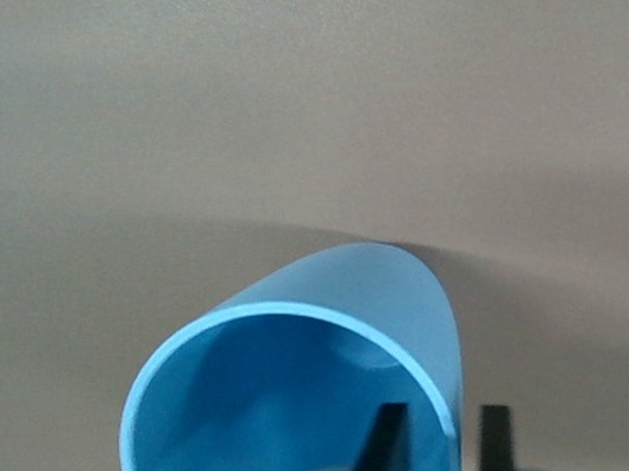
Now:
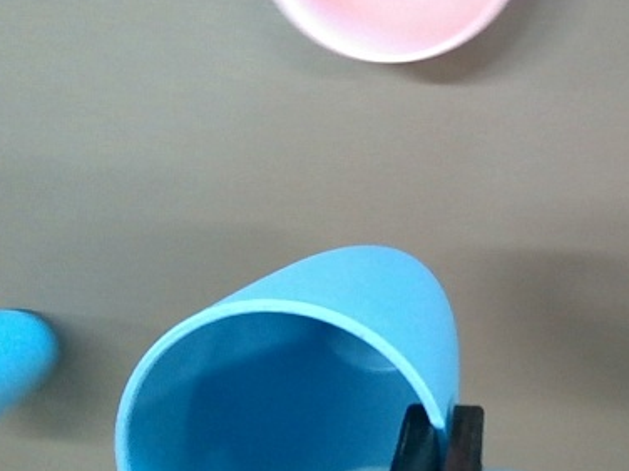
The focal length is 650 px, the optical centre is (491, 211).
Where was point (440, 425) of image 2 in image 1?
on the gripper
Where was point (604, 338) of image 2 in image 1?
[66, 408]
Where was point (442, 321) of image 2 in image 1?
moved
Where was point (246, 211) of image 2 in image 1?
out of view
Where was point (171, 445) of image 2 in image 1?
moved
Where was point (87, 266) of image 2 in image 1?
out of view
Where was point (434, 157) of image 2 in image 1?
out of view
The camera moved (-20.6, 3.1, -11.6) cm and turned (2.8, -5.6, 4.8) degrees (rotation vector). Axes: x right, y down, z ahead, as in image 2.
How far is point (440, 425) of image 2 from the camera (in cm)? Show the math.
Match in image 1: it moves with the camera, so can't triangulate
Depth ~ 14.5 cm
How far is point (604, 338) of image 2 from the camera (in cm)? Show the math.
Match in image 1: (66, 408)
Lens distortion: small
Corrected for the turn = (66, 408) rotated by (-2.8, 5.6, -4.8) degrees = (163, 462)
Disparity in x = 163 - 604 = -441 px
Pixels from centre = 163 - 491 = -328 px
Depth = (focal length * move right - pixels from centre * move ahead) / disparity = (650 * (-20.6) - (-328) * (-11.6)) / (-441) = (-13390 - 3804.8) / (-441) = -17194.8 / (-441) = 39.0 cm
